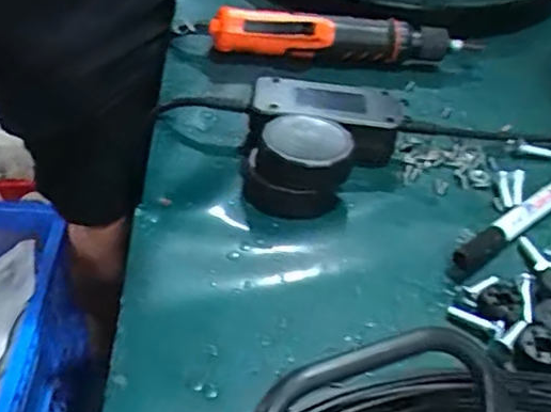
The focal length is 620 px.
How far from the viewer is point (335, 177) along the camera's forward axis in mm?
425

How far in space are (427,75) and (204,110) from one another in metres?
0.257

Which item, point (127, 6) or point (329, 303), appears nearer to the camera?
point (329, 303)

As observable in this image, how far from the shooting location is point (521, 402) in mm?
313

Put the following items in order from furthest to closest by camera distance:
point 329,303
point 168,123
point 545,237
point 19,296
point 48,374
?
point 48,374, point 19,296, point 168,123, point 545,237, point 329,303

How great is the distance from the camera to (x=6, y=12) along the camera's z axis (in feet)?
1.920

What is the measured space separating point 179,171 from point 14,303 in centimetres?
44.9

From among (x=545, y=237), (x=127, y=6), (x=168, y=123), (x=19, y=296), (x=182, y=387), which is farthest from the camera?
(x=19, y=296)

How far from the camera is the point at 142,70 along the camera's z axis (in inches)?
23.99

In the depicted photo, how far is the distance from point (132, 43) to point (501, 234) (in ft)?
1.300

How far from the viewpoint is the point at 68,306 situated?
3.142ft

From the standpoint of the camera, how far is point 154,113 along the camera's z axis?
53.7 centimetres

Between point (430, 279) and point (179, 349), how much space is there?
16.8cm

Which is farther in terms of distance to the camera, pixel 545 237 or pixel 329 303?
pixel 545 237

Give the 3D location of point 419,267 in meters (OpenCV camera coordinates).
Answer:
(0.096, 0.041, 0.414)

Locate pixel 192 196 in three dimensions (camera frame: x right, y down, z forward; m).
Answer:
(-0.060, -0.007, 0.444)

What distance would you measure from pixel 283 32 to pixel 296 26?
0.046ft

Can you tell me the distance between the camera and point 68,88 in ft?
1.979

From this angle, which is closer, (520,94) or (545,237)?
(545,237)

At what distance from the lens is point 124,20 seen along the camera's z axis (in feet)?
2.010

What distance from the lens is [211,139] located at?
1.644 feet

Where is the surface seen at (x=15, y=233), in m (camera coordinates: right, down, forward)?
(-0.390, 0.041, 0.924)

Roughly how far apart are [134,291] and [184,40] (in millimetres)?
306
